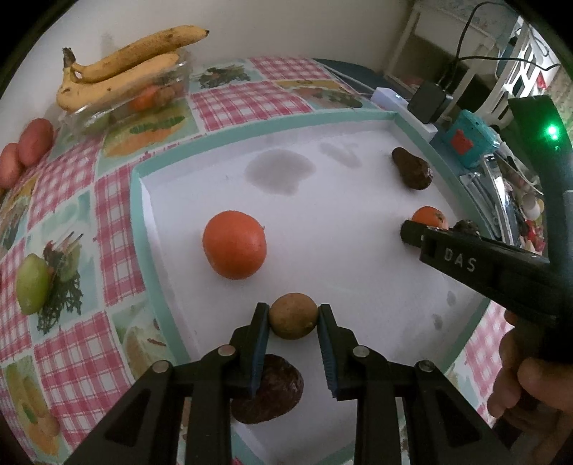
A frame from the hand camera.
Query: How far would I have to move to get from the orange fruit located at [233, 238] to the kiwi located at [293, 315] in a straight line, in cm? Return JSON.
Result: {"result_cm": 5.0}
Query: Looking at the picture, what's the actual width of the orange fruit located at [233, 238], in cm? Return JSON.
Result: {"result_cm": 3.4}
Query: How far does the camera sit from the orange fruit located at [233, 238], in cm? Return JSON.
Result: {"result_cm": 10.9}
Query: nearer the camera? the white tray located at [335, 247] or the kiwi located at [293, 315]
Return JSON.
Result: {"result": "kiwi"}
